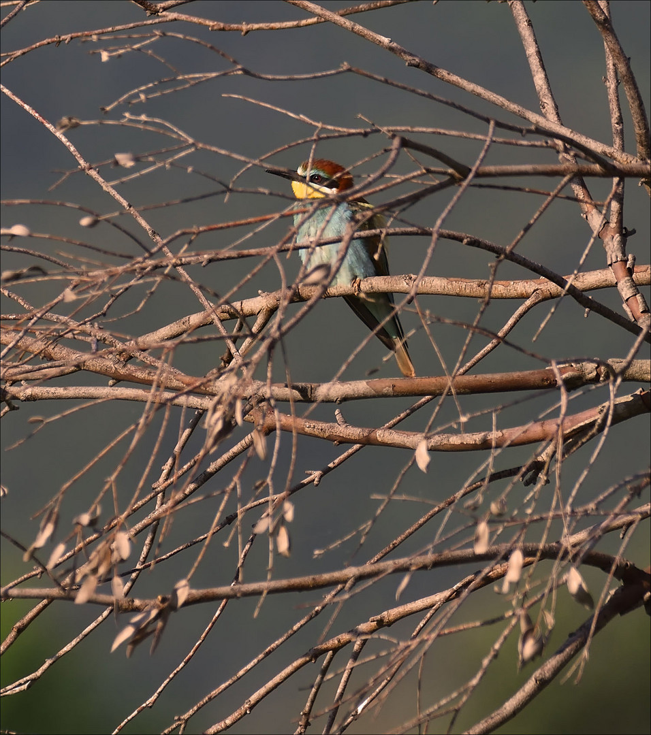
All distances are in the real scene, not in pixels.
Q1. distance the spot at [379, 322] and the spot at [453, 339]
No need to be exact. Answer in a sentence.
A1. The spot at [453, 339] lies at a distance from the spot at [379, 322] of about 0.3 meters.

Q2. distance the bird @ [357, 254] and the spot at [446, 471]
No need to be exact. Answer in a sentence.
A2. The spot at [446, 471] lies at a distance from the bird @ [357, 254] of about 0.4 meters.

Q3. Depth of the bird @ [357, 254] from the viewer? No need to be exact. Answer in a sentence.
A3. The distance between the lens and the bird @ [357, 254] is 1.3 meters.

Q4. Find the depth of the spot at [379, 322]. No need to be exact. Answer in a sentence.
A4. Seen from the camera, the spot at [379, 322] lies at a depth of 1.3 meters.

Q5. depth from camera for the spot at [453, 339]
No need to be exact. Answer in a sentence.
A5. The camera is separated from the spot at [453, 339] by 1.6 meters.

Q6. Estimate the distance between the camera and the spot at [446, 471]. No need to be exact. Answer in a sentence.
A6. Along the camera's viewing axis, the spot at [446, 471] is 1.6 meters out.

